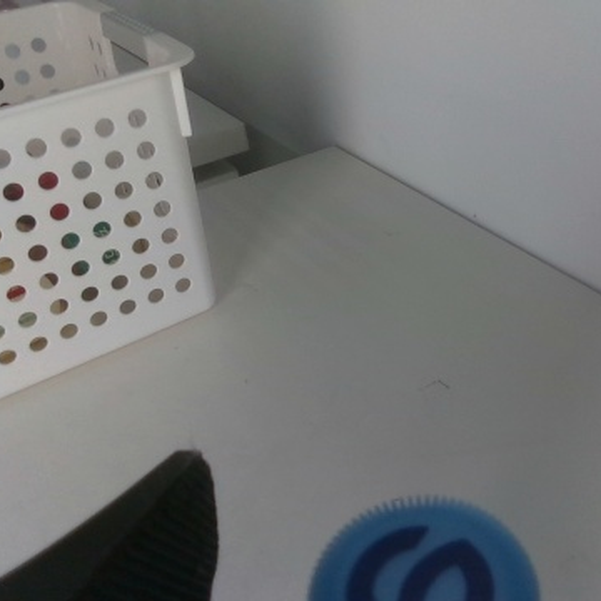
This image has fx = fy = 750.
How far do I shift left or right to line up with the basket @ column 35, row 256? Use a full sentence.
The arm's lateral step to align the jaws with the basket @ column 35, row 256 is 7 inches left.
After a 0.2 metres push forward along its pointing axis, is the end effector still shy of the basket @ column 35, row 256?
Yes
